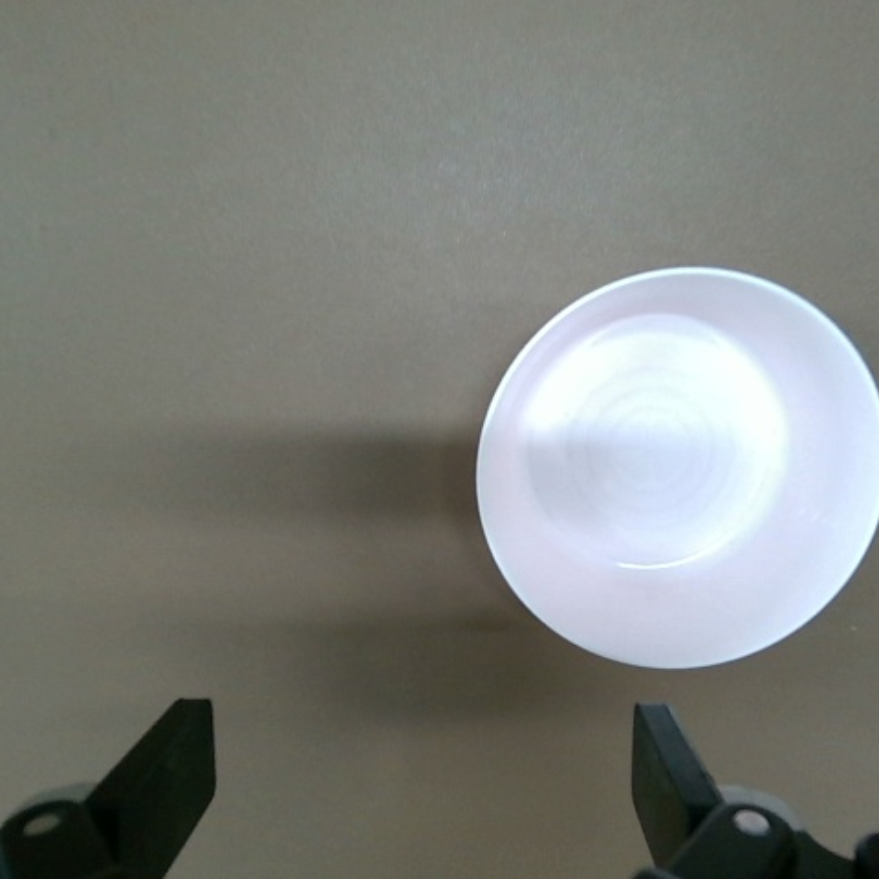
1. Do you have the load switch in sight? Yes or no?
No
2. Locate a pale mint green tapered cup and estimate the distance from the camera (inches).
Not in this picture
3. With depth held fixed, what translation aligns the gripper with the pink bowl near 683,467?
Right 3.3 in, up 1.9 in
